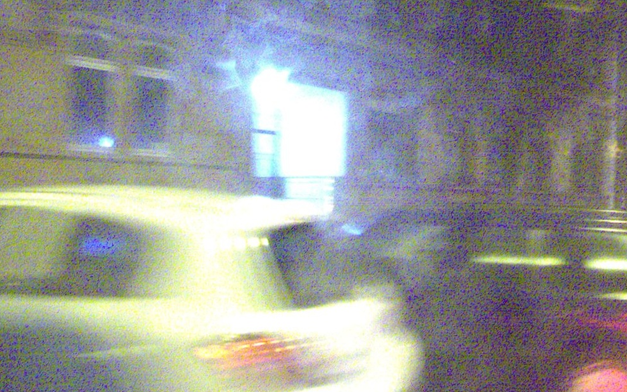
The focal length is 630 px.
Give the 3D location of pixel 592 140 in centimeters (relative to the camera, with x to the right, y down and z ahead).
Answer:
(1044, -198, 2334)

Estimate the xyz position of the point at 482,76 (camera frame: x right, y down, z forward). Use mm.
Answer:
(4557, -3105, 17024)

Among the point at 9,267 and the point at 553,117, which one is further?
the point at 553,117

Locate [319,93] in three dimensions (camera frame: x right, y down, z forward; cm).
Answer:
(18, -255, 1638)

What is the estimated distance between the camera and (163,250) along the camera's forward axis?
2681 mm

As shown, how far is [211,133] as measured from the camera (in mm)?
12670

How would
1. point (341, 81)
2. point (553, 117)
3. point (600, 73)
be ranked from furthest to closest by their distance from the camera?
point (600, 73)
point (553, 117)
point (341, 81)

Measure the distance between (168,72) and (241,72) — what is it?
5.22ft

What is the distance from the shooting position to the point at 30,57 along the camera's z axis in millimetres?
10600

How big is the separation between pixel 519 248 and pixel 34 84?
903 centimetres

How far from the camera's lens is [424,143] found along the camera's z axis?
54.5 feet

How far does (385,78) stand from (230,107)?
4624 millimetres

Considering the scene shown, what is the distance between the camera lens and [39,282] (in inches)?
109

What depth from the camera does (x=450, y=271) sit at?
436 cm

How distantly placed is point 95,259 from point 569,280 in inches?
115

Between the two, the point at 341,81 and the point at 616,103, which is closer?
the point at 341,81

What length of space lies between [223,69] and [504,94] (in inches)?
339

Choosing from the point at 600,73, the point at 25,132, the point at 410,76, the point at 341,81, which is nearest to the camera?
the point at 25,132

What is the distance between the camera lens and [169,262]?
8.48ft

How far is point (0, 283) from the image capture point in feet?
9.14

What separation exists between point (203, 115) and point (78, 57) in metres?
2.47

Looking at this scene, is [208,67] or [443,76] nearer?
[208,67]

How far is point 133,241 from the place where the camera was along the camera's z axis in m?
2.88
